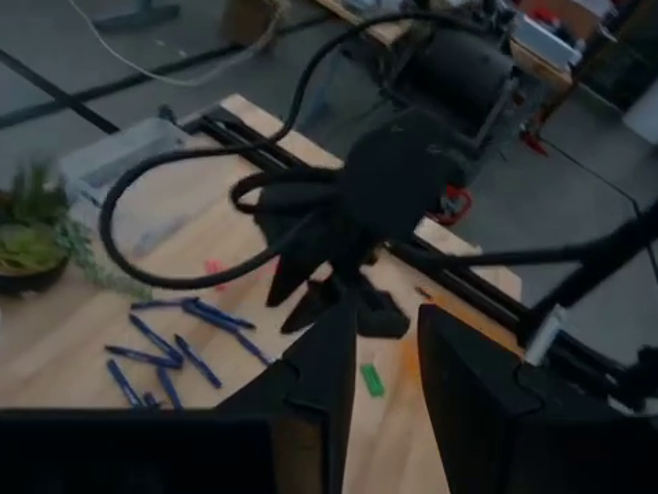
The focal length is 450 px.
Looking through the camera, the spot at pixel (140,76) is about 247 cm away.
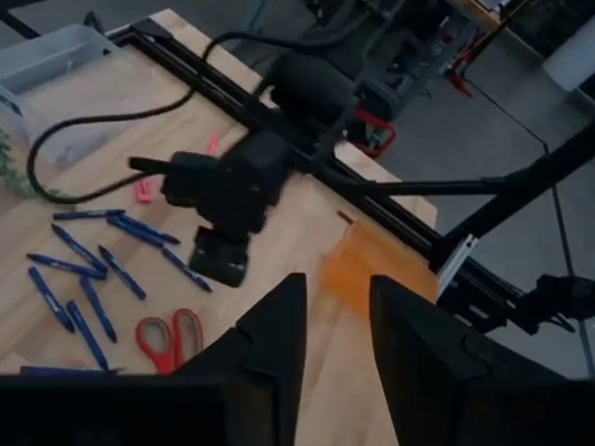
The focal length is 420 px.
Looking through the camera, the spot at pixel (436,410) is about 7 cm away.
